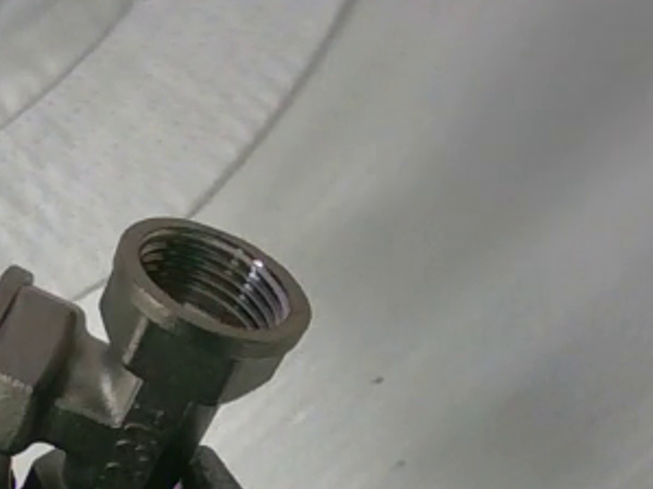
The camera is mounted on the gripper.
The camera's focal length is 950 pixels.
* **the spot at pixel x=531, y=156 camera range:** 23.2 cm
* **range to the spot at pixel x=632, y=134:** 22.8 cm
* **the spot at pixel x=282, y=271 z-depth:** 12.8 cm
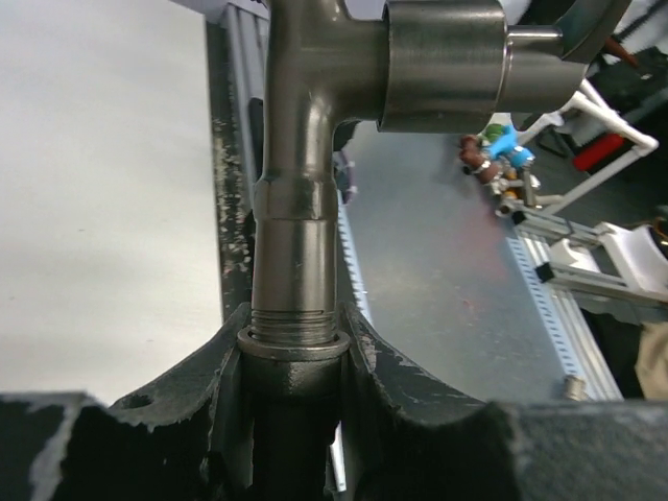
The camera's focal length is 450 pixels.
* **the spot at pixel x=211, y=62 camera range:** 57.8 cm
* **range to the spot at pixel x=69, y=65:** 44.1 cm
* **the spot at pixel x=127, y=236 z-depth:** 38.2 cm
